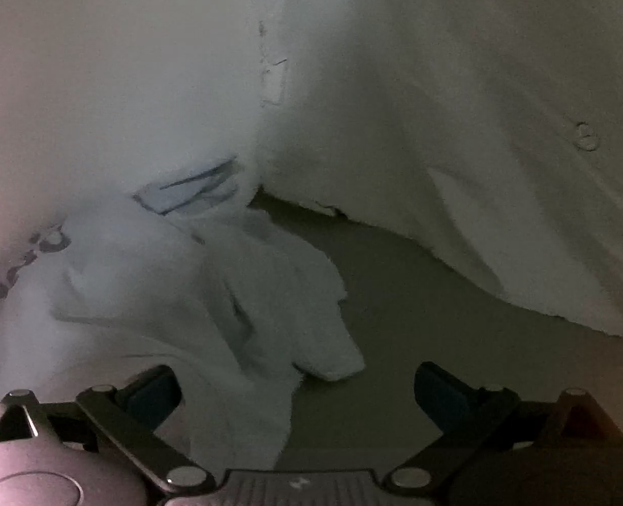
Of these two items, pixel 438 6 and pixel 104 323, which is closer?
pixel 104 323

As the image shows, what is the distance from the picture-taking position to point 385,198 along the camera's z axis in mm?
372

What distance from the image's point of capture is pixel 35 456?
0.053 meters

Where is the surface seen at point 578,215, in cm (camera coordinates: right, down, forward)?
(26.4, -4.0, 30.7)

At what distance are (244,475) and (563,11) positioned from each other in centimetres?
39.4

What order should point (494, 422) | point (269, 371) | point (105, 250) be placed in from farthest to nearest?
point (105, 250) > point (269, 371) > point (494, 422)

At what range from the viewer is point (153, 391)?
10.5 cm

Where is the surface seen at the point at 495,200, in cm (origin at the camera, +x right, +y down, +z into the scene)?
(18.3, -5.3, 34.5)

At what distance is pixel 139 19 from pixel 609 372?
45.7 centimetres

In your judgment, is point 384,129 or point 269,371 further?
point 384,129

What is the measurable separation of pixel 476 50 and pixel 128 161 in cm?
32.8

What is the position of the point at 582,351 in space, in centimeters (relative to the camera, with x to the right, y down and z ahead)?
(21.1, 7.3, 23.3)

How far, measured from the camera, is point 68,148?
0.247 metres

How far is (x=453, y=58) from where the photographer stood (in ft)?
0.977

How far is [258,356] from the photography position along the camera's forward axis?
0.191m

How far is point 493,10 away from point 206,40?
0.862 ft

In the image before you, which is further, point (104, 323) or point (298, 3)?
point (298, 3)

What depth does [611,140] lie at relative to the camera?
25.4cm

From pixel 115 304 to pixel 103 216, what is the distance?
0.348 feet

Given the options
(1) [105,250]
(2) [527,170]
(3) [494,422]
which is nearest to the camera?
(3) [494,422]

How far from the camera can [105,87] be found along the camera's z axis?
0.247 m

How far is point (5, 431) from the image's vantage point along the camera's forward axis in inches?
2.49

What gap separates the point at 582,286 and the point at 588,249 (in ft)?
0.137
